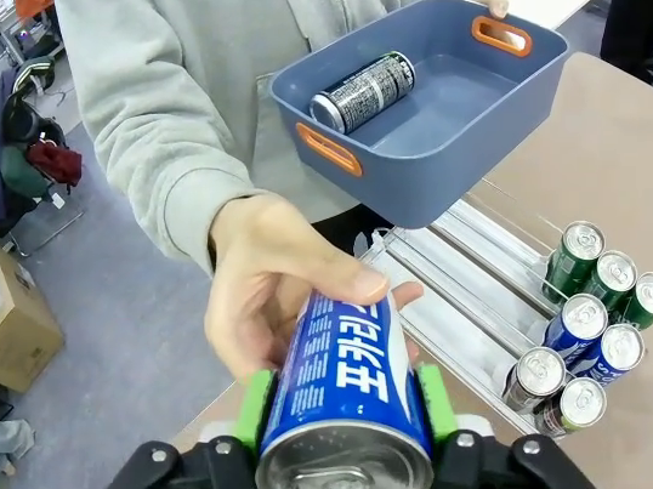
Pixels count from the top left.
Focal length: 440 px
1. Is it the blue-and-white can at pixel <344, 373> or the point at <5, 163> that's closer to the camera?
The blue-and-white can at pixel <344, 373>
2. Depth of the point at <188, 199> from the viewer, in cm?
30.1 cm
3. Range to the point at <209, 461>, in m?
0.097 m
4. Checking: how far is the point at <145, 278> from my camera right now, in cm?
181.8 cm
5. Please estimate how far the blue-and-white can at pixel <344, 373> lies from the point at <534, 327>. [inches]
19.6 in
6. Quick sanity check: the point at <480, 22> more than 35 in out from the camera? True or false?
False
